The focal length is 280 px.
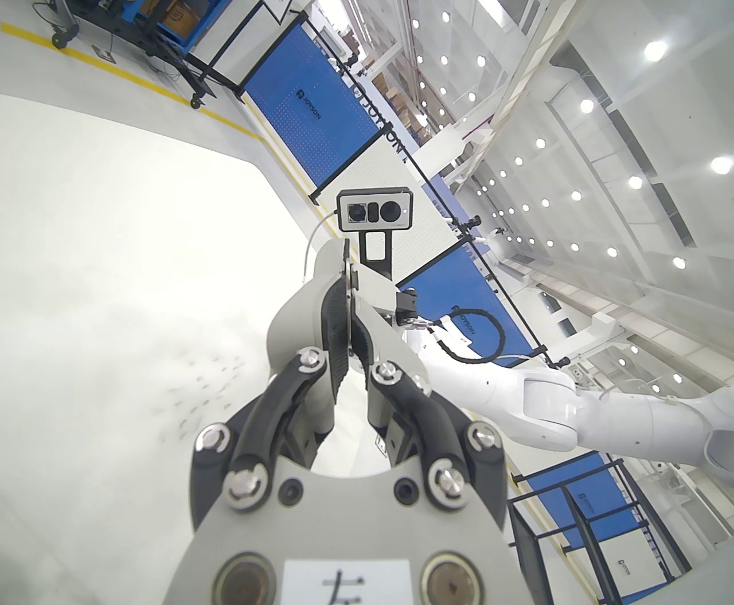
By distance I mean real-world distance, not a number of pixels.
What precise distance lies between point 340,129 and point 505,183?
528.6 centimetres

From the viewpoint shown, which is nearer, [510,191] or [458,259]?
[458,259]

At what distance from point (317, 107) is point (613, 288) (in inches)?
250.85

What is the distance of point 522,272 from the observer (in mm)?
6005

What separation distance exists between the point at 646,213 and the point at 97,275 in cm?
630.9

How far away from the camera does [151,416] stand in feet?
0.72

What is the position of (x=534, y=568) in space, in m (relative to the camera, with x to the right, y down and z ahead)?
(1.039, 1.544, 1.448)

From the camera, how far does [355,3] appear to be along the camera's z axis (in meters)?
5.45

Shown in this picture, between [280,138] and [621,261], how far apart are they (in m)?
6.34

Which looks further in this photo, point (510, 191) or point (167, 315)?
point (510, 191)

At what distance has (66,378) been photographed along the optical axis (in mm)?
185

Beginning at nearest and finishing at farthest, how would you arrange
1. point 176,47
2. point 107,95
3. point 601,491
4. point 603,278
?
point 107,95 < point 176,47 < point 601,491 < point 603,278

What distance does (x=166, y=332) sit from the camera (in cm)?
27.0

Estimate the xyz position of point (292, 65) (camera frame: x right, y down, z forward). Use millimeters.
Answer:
(-699, -2614, 2886)

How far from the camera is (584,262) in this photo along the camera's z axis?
576.4cm

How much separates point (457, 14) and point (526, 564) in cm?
744.8

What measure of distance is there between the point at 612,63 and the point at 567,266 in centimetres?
411.0

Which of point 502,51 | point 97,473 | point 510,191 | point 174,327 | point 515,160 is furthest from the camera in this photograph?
point 510,191

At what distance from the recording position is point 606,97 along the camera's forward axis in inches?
139.88

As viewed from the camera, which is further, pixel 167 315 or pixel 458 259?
pixel 458 259

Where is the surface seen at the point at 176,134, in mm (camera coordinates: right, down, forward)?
(-1188, -1110, 1731)

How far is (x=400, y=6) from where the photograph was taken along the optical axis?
16.969ft

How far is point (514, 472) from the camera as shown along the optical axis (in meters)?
3.75
